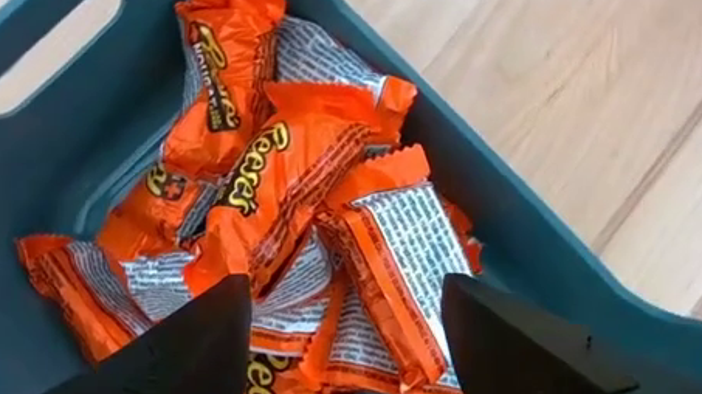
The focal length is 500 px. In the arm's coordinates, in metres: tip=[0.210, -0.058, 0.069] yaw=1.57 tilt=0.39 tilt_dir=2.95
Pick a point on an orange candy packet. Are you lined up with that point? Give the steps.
Orange candy packet: pixel (383, 219)
Going straight down, the gripper lands at: (324, 279)
Offset right in the image ≈ 0.015 m
Offset up in the image ≈ 0.018 m
Image right, in the arm's axes = (cos(yaw), sin(yaw)) = (cos(1.57), sin(1.57)) = (0.001, 1.000)
Image up, in the arm's axes = (-sin(yaw), cos(yaw)) = (-1.000, 0.001)
Move = offset right × image right + offset up × image up = 0.015 × (0.001, 1.000) + 0.018 × (-1.000, 0.001) = (-0.018, 0.015) m
New position = tip + move = (0.210, -0.058) + (-0.018, 0.015) = (0.192, -0.043) m
Length of the move = √((-0.018)² + 0.015²) = 0.023 m
Lined up (within 0.02 m)? 0.023 ≥ 0.02, so no
